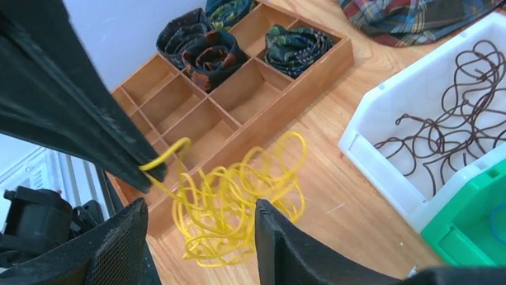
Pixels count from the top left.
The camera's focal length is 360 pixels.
Question: If the image were mirrored left to right before planning, on which side, left or right, would the green plastic bin at (x=459, y=235) appear?
Answer: Left.

Question: If the wrist turned the camera away from the green plastic bin at (x=459, y=235), would it be turning right or left?
Answer: Left.

